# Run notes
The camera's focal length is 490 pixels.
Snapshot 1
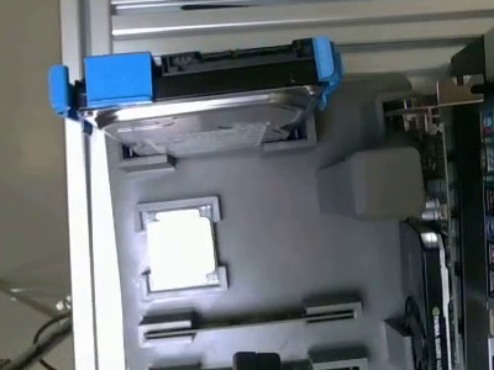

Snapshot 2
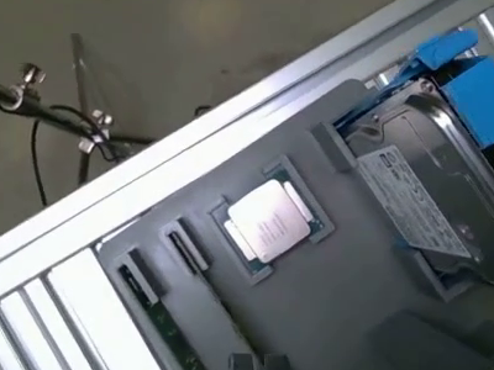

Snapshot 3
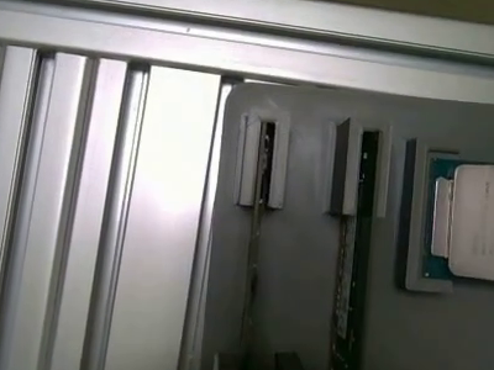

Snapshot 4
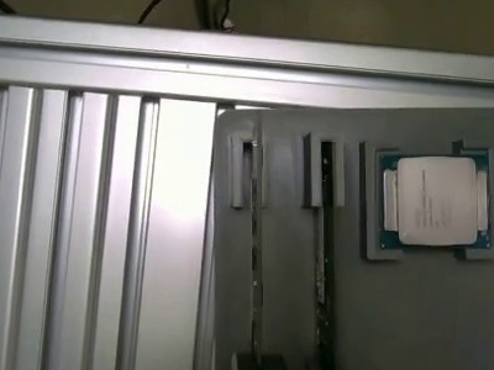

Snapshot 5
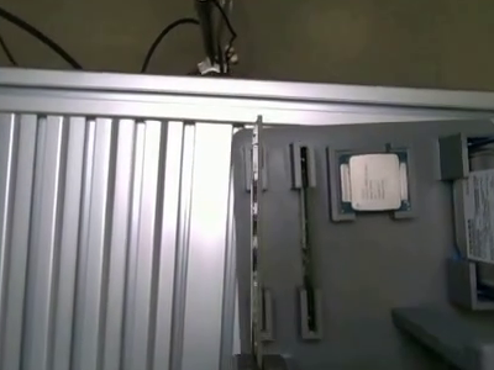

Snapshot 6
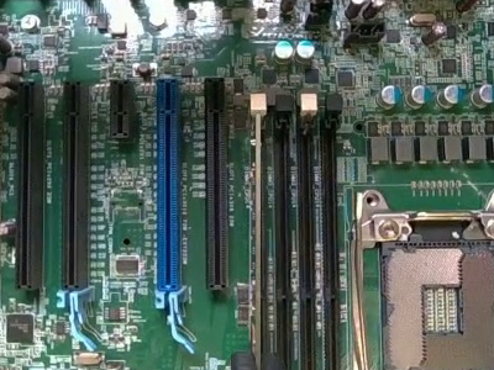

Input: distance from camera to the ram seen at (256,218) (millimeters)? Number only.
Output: 211
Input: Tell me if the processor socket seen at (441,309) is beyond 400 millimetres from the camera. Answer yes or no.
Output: no
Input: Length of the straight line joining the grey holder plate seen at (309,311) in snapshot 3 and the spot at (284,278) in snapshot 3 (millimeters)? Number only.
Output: 16
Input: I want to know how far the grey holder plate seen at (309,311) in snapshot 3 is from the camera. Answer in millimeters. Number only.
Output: 191
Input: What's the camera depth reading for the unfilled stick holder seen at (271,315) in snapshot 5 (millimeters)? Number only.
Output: 367
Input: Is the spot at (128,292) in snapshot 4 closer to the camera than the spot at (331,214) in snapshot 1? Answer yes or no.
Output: yes
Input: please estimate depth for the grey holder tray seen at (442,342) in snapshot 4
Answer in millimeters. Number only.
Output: 245
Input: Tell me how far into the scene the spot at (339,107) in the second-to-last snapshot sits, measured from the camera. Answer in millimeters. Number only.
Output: 400
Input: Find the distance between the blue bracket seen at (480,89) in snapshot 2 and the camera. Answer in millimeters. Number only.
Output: 168
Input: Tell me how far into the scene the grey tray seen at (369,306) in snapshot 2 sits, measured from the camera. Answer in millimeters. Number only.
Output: 314
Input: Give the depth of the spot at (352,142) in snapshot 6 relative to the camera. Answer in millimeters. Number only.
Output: 217
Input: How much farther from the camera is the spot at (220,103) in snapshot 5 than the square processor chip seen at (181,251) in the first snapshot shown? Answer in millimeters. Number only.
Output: 75
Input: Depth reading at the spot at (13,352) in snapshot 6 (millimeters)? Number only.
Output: 207
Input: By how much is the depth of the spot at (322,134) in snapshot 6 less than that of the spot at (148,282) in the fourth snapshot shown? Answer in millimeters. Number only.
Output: 35
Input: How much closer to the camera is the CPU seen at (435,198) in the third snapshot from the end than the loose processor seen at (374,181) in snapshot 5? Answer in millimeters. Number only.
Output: 134
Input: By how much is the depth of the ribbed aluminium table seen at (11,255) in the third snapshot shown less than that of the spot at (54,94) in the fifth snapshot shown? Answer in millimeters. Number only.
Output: 194
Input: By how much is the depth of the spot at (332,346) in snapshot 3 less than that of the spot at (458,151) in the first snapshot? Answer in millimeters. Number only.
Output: 150
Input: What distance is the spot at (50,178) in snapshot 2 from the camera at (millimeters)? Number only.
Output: 1115
